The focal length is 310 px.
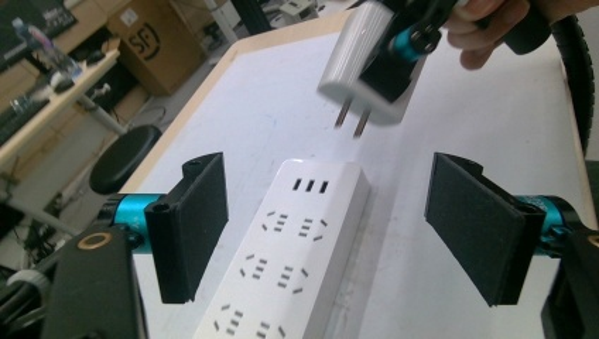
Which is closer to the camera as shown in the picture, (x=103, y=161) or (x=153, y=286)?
(x=153, y=286)

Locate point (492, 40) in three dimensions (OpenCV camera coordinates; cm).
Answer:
(13.0, -8.6, 20.3)

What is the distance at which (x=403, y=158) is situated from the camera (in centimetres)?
29.6

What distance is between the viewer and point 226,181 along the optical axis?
0.383m

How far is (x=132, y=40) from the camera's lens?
9.076ft

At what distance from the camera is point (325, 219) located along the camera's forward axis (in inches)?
9.74

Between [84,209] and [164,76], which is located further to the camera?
[164,76]

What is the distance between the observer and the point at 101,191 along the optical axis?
1.075 metres

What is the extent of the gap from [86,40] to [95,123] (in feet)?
2.376

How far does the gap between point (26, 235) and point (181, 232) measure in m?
2.856

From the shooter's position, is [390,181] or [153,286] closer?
[390,181]

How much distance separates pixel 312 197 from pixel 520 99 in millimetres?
218

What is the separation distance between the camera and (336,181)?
0.885 feet

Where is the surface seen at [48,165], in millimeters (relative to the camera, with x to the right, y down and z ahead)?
(-1904, -21, 2315)

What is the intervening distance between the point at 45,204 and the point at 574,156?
297.4 cm

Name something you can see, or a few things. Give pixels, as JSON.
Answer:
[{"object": "charger", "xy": [360, 64]}]

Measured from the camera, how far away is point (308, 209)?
0.262m

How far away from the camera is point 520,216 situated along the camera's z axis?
69 millimetres
